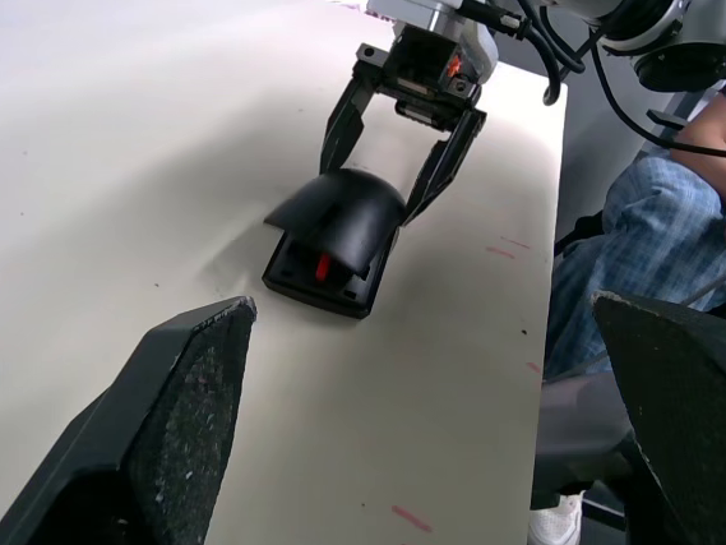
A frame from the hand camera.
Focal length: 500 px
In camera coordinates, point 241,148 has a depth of 35.4 cm.
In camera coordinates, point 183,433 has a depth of 6.8 cm.
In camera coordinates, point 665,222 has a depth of 81.0 cm.
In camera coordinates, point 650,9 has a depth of 30.2 cm.
